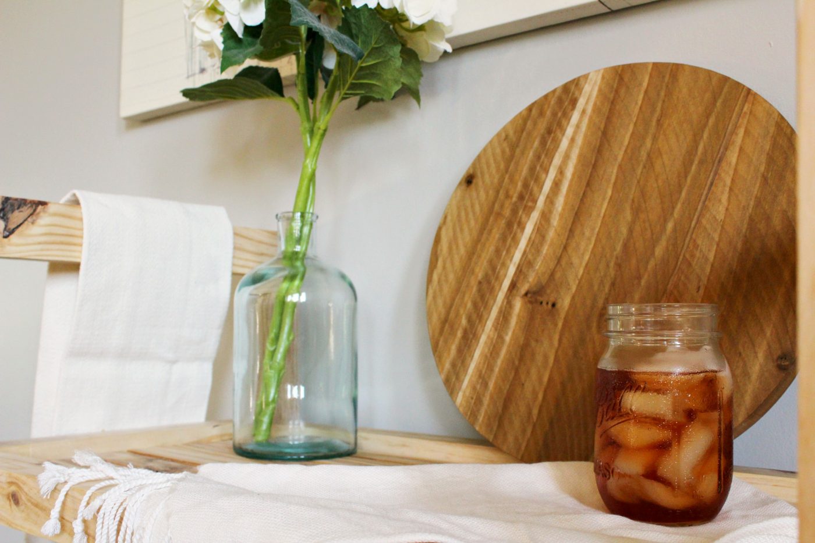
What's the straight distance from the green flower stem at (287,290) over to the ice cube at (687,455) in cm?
~37.5 cm
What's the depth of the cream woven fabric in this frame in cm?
~72.5 cm
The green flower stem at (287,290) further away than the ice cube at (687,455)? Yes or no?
Yes
